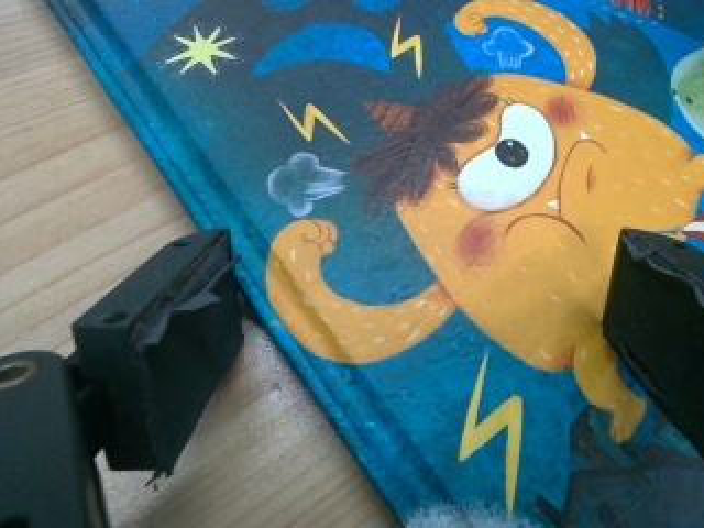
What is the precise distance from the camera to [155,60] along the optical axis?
11.8 centimetres

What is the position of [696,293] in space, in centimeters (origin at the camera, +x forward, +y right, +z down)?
(6.9, 5.3, 0.5)

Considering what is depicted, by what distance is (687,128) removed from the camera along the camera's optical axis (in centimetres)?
12.1

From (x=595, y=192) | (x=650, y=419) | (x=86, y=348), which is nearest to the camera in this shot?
(x=86, y=348)

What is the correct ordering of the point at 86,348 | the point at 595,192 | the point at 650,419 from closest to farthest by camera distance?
the point at 86,348, the point at 650,419, the point at 595,192

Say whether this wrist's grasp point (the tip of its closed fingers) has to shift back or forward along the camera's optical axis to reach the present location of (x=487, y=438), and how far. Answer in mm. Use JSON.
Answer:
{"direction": "back", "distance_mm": 23}

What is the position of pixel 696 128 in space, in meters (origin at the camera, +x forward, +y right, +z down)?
(0.121, 0.094, -0.037)

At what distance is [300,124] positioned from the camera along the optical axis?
112mm

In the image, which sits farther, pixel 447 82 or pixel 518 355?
pixel 447 82

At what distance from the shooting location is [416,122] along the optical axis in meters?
0.116

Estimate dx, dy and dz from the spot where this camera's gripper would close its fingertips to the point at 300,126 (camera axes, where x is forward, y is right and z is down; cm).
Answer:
(0.2, -3.1, -3.4)

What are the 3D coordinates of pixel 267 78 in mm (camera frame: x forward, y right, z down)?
(118, -20, -45)

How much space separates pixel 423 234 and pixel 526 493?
54 millimetres

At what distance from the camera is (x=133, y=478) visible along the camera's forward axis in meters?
0.094

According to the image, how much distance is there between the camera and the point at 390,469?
0.279 ft

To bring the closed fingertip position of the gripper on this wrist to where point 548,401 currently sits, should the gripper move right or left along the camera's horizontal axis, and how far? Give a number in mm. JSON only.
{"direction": "right", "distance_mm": 19}

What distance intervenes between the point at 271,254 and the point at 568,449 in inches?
2.73

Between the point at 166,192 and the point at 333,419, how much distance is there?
0.064 m

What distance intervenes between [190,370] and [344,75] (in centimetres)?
8.1

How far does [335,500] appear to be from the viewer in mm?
94

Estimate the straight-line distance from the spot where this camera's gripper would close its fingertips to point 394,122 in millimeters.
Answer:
38

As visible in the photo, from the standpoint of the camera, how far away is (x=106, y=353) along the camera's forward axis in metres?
0.065

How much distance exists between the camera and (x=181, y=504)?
93mm

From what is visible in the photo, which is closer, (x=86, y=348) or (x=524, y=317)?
(x=86, y=348)

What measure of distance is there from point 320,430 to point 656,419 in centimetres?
6.7

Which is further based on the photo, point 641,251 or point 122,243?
point 122,243
